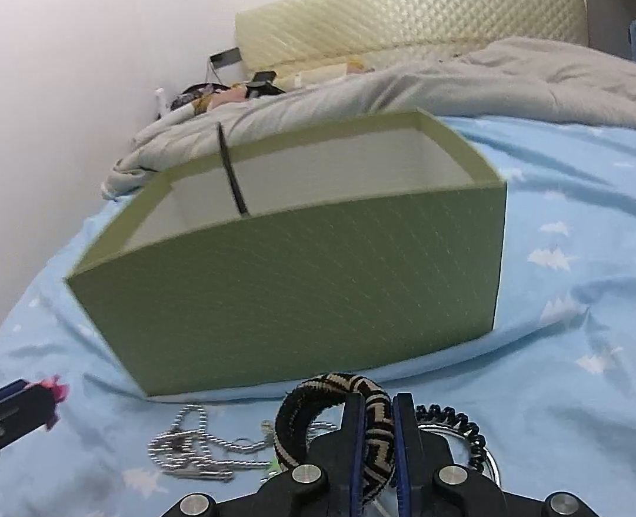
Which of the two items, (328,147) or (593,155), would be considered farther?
(593,155)

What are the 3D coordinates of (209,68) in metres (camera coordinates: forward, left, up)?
(1.760, 0.630, 1.066)

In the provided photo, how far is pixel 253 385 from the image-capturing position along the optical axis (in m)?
0.215

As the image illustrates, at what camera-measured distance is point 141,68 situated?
150.2 centimetres

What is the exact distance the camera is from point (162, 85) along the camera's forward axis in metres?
1.690

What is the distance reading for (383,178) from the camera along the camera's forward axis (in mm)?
324

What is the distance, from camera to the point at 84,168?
1.191 meters

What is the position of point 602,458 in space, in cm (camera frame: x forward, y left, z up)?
(11.4, -13.6, -9.3)

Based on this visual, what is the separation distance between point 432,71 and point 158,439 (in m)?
0.766

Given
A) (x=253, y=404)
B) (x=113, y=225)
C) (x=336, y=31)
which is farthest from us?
(x=336, y=31)

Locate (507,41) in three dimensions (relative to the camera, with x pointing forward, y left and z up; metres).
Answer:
(1.001, -0.625, 0.814)

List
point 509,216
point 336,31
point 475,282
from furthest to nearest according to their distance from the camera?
point 336,31
point 509,216
point 475,282

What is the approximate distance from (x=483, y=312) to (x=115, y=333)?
0.218 meters

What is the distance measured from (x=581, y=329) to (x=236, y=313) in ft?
0.693

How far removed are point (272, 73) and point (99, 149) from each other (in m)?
0.768

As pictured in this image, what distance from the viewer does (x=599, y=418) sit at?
0.421 feet

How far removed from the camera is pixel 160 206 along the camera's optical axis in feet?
0.999

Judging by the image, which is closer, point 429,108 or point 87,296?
point 87,296

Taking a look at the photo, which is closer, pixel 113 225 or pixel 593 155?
pixel 113 225

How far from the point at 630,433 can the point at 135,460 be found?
28.7 centimetres

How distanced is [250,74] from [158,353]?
5.988 feet

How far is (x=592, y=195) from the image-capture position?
0.996ft

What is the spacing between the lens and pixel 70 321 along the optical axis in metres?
0.343
